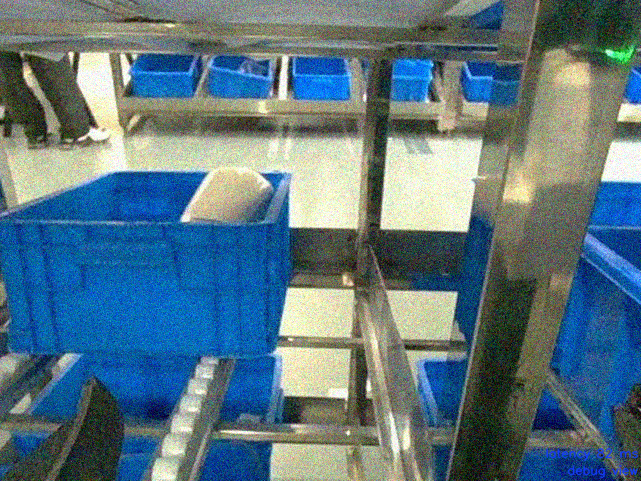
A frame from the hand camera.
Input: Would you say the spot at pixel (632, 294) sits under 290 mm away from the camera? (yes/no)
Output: No.
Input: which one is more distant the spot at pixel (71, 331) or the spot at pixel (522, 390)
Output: The spot at pixel (71, 331).
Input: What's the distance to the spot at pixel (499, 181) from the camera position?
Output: About 237 mm.
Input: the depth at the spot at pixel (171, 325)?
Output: About 675 mm.
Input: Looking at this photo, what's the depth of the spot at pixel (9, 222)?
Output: About 644 mm.
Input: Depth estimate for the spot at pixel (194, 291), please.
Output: About 662 mm.
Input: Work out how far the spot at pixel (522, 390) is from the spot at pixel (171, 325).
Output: About 480 mm.
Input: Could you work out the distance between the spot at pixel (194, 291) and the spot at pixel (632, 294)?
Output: About 436 mm.
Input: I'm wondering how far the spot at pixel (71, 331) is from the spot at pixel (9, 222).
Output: About 139 mm.
